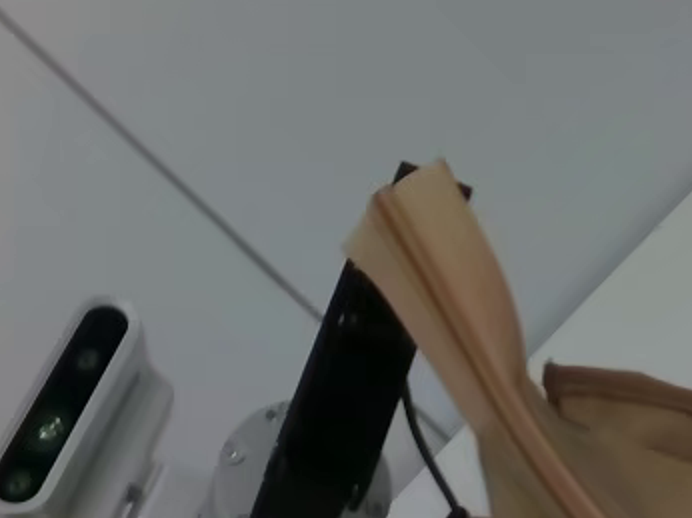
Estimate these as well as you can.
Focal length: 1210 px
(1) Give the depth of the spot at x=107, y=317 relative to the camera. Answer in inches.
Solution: 17.3 inches.
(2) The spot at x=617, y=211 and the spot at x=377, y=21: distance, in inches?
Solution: 9.3 inches.
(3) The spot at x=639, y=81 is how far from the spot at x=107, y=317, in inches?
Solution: 22.2 inches.
